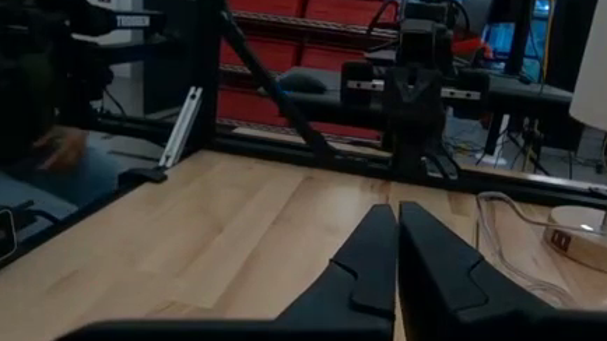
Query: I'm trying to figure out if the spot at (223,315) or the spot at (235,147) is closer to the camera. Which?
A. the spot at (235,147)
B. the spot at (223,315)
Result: B. the spot at (223,315)
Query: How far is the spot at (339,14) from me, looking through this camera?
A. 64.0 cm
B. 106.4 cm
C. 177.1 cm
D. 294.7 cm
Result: D. 294.7 cm
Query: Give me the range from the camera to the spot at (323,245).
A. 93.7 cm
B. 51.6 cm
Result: B. 51.6 cm
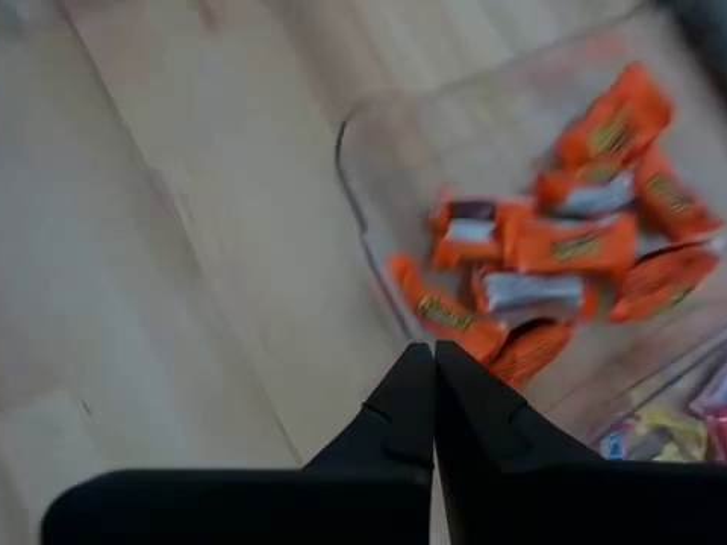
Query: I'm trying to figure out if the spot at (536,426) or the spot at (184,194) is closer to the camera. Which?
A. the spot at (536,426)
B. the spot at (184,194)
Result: A. the spot at (536,426)
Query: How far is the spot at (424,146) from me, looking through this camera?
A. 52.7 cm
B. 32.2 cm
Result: B. 32.2 cm
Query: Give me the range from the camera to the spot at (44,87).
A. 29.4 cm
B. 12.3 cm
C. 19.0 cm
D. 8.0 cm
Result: A. 29.4 cm
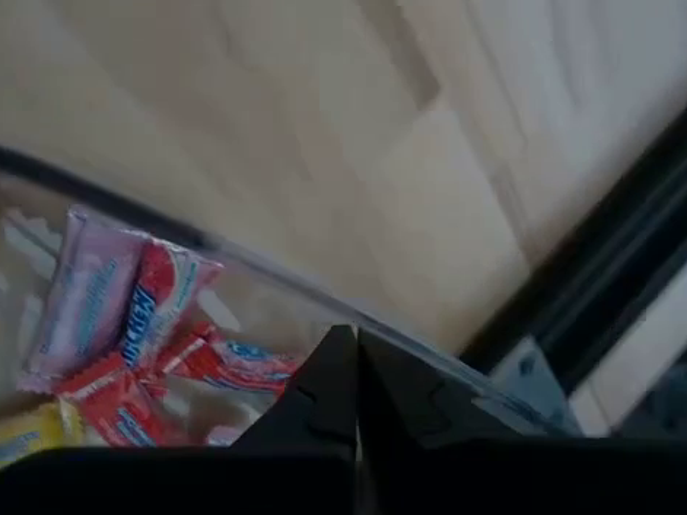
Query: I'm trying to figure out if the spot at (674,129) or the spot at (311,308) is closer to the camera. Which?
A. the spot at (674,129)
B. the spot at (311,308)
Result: B. the spot at (311,308)
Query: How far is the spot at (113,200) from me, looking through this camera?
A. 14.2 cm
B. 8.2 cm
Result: A. 14.2 cm
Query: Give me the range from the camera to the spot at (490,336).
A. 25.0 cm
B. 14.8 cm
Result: A. 25.0 cm
